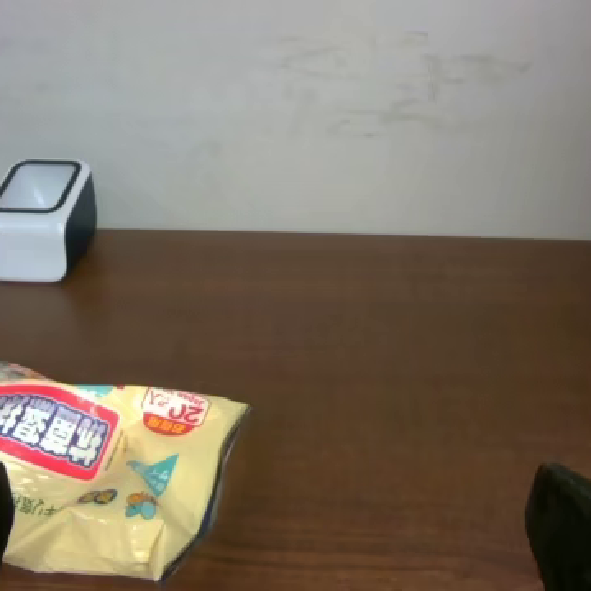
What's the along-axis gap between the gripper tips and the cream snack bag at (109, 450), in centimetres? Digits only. 15.4
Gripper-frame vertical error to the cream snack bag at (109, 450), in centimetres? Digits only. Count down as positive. 12.5
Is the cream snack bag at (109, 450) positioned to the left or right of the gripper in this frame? left
